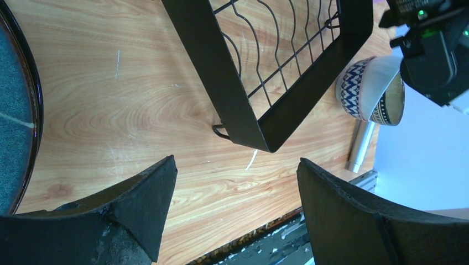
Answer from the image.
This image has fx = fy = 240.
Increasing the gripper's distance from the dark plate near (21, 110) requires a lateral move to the right.
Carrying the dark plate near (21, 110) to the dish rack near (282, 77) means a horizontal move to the right in the frame.
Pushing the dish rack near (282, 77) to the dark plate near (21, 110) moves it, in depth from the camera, closer
